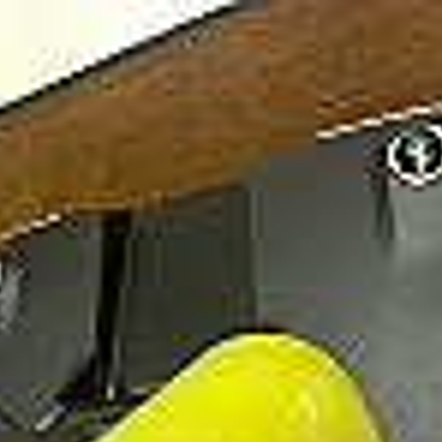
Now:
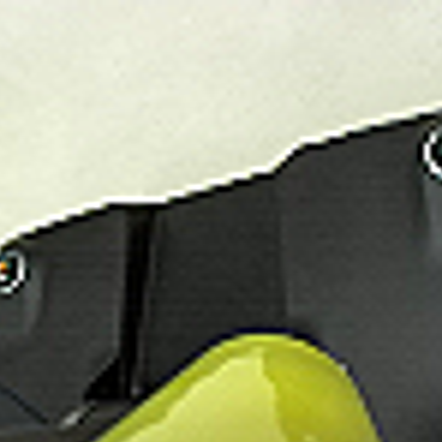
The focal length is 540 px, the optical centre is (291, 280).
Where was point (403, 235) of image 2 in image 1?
[369, 238]
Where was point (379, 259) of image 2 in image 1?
[346, 261]
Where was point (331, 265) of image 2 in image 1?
[301, 268]
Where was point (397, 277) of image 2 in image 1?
[364, 279]
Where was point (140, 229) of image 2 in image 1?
[116, 234]
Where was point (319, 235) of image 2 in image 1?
[289, 239]
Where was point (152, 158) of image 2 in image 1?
[127, 163]
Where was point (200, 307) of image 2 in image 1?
[174, 310]
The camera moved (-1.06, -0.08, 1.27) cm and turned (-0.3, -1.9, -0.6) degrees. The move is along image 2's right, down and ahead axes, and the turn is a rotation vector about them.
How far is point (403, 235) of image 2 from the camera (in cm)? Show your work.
Same point in image 1: (369, 238)
Lens distortion: small
Without the rotation = (369, 238) rotated by (0.3, 1.9, 0.6) degrees = (388, 236)
Shift in x = 388 - 403 = -15 px
Pixels from centre = 388 - 291 = 97 px
Depth = (focal length · move right - pixels from centre · move ahead) / shift = (540 · (-1.06) - 97 · 1.27) / (-15) = (-572.4 - 123.19) / (-15) = -695.59 / (-15) = 46.4 cm
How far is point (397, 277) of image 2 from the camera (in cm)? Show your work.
Same point in image 1: (364, 279)
Lens distortion: small
Without the rotation = (364, 279) rotated by (0.3, 1.9, 0.6) degrees = (382, 277)
Shift in x = 382 - 397 = -15 px
Pixels from centre = 382 - 291 = 91 px
Depth = (focal length · move right - pixels from centre · move ahead) / shift = (540 · (-1.06) - 91 · 1.27) / (-15) = (-572.4 - 115.57) / (-15) = -687.97 / (-15) = 45.9 cm
